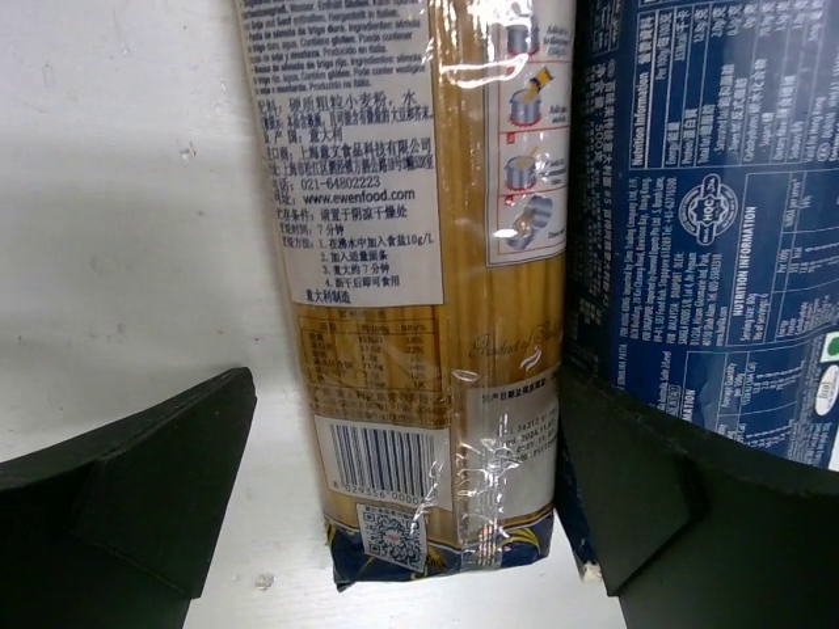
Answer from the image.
**Should the end effector go left or right so it's aligned with the blue box at (708, 197)?**
Right

**How much reach is still needed along the approach axis to get level with the blue box at (708, 197)?**
0.6 cm

**How far would my fingertips travel in a straight line to get to the labelled yellow pack at (433, 262)?**
4.1 cm

